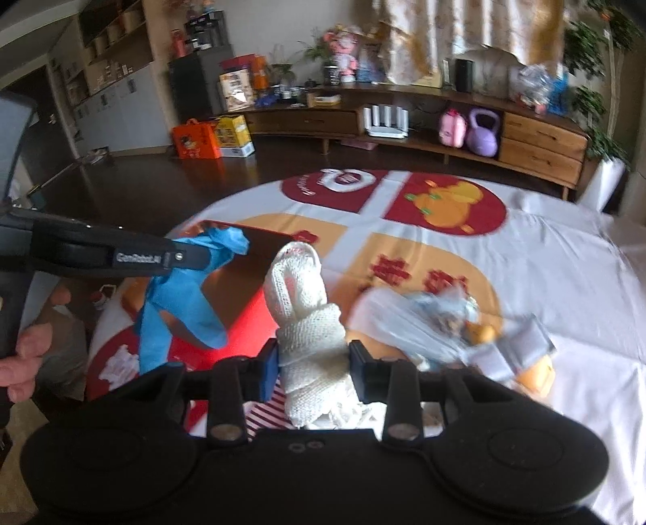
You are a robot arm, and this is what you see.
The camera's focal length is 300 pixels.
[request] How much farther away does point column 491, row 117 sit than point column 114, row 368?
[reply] 943 mm.
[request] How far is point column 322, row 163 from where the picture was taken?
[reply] 1810 mm.
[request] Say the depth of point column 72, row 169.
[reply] 3414 mm.
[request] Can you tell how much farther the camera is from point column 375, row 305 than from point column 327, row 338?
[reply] 174 mm.
